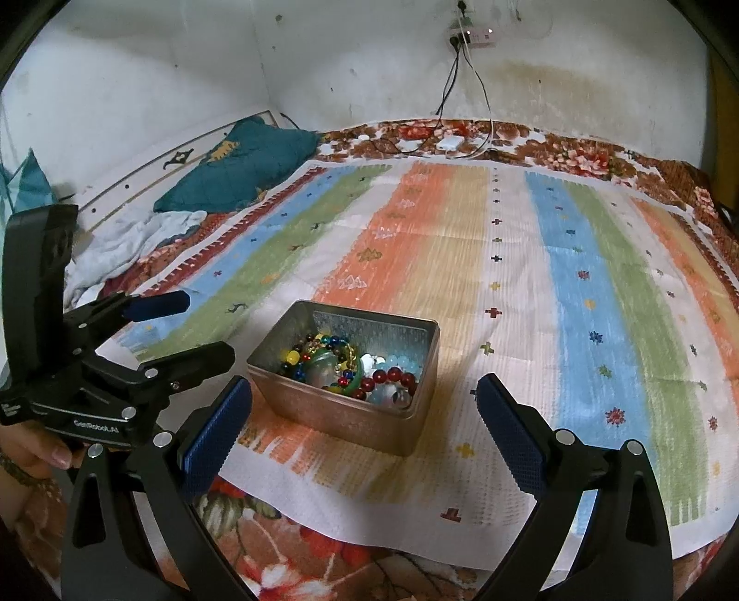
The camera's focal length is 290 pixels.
I'm wondering how far the point at (434, 87) is from the point at (339, 218).
(a) 1629mm
(b) 796mm
b
Give the depth of the point at (389, 198) relative to the camera.
(a) 885mm
(b) 590mm
b
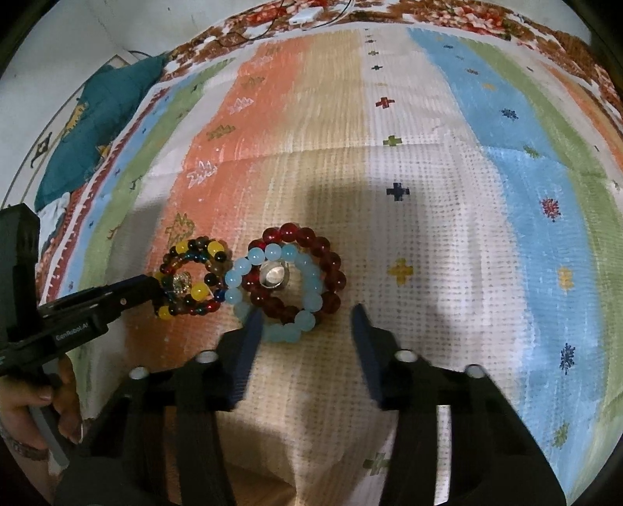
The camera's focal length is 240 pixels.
I'm wondering how far the point at (283, 331) is from the point at (161, 366).
(a) 114mm
(b) 61mm
a
Give the depth of the point at (161, 366) relative to the camera.
(a) 25mm
(b) 150mm
(c) 83mm
(d) 46mm
b
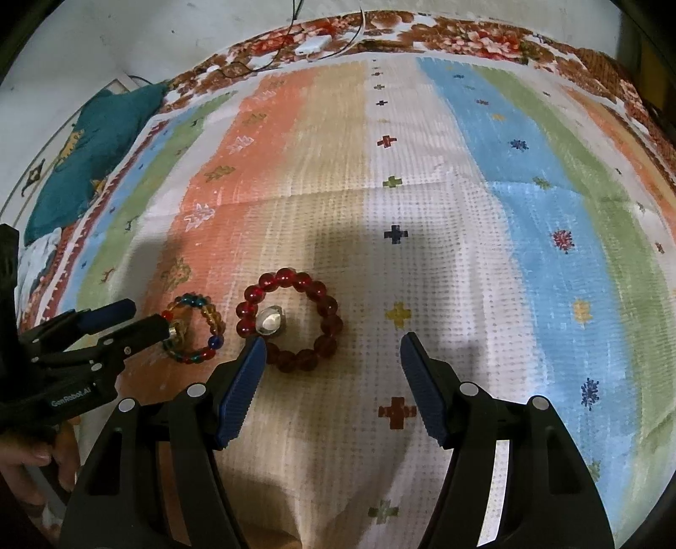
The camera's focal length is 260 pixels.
I'm wondering how far the point at (503, 337) is from the point at (197, 377).
(a) 201mm
(b) 105mm
a
Give the depth of the point at (131, 232) relative to the camera.
(a) 259mm
(b) 879mm
(c) 1617mm
(d) 478mm
a
